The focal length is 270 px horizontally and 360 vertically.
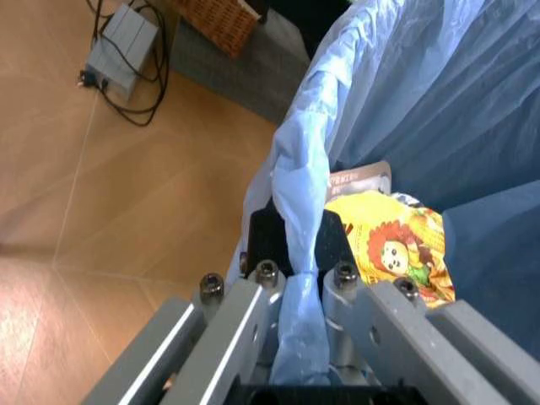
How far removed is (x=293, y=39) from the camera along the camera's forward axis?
127.0 centimetres

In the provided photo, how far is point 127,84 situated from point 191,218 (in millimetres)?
383

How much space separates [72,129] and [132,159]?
0.541 feet

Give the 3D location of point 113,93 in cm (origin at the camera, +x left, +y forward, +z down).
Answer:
(49.4, 86.3, -27.0)

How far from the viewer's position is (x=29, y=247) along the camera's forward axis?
0.65 m

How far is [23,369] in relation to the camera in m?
0.59

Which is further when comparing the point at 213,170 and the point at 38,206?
the point at 213,170

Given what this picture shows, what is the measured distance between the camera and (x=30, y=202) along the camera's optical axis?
0.68m

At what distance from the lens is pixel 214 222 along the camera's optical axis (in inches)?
36.42

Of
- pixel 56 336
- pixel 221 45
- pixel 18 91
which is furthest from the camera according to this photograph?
pixel 221 45

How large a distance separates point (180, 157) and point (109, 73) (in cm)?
28.6

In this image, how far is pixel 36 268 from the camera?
0.65 metres

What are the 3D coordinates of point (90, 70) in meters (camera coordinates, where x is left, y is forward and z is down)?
(0.546, 0.829, -0.313)

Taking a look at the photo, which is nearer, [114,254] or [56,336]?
[56,336]

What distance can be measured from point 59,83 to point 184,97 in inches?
14.70

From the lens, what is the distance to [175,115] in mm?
967

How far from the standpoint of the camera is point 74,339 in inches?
25.40

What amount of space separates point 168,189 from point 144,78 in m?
0.32

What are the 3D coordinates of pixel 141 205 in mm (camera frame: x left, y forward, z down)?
(381, 816, 0)

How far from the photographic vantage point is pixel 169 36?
3.439 ft

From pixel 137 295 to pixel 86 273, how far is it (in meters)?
0.13

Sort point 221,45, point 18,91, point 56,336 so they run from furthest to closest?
point 221,45, point 18,91, point 56,336
